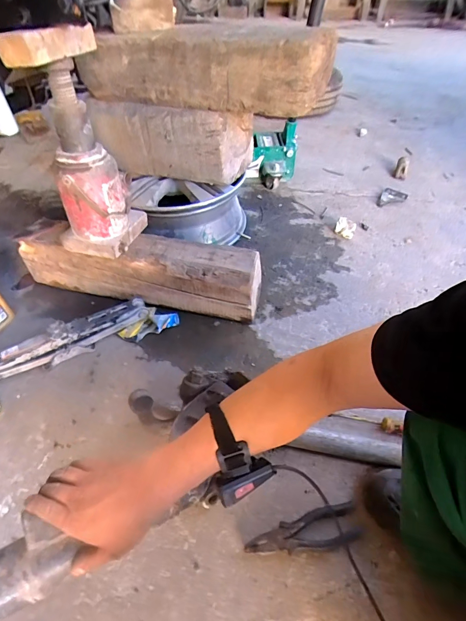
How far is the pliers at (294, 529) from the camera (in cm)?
54.7
